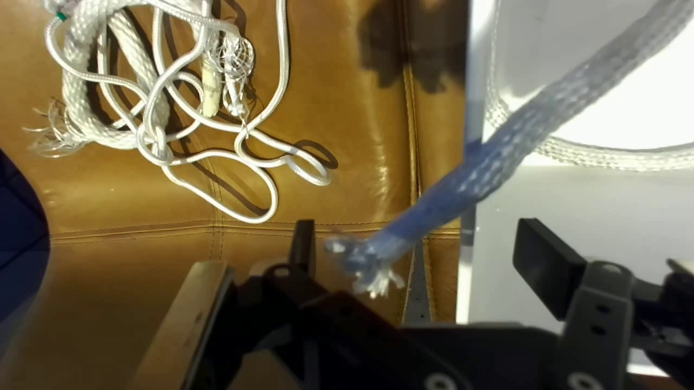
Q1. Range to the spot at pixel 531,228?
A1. 5.7 in

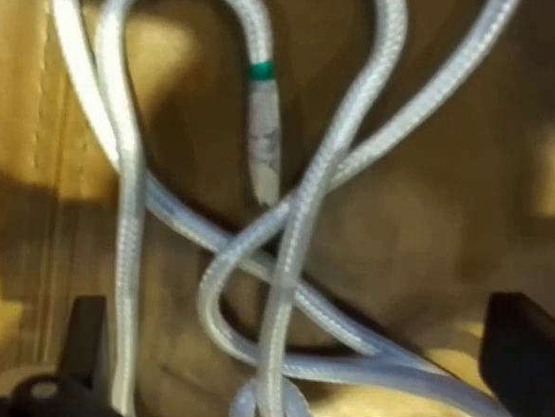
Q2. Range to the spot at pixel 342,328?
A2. 6.9 in

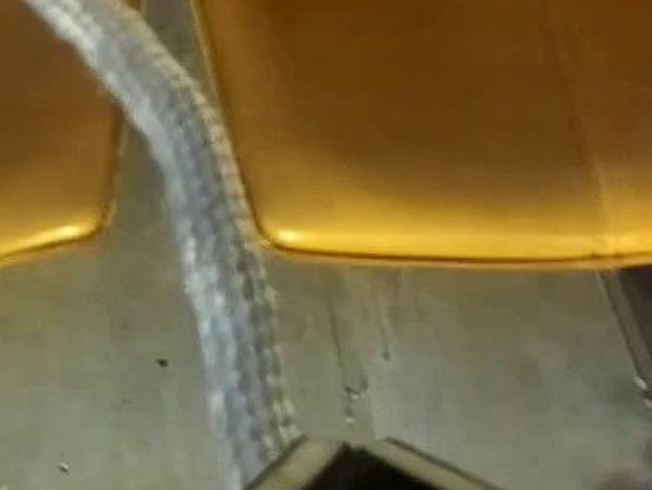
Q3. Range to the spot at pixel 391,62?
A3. 25.9 in

